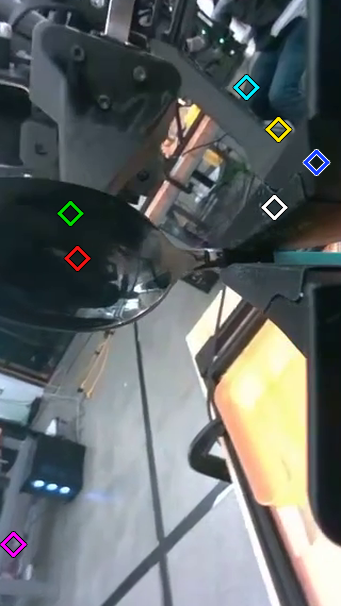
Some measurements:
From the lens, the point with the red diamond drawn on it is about 3.8 inches away.
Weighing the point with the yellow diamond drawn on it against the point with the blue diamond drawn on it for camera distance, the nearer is the point with the blue diamond drawn on it.
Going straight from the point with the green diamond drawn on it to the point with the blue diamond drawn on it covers 2.7 inches.
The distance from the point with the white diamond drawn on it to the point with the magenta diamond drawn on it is 160.6 inches.
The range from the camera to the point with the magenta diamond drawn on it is 125.8 inches.
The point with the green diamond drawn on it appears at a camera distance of 3.7 inches.
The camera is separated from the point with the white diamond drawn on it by 2.7 inches.
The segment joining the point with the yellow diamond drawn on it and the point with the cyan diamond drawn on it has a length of 52.9 inches.
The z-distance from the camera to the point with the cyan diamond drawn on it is 60.8 inches.
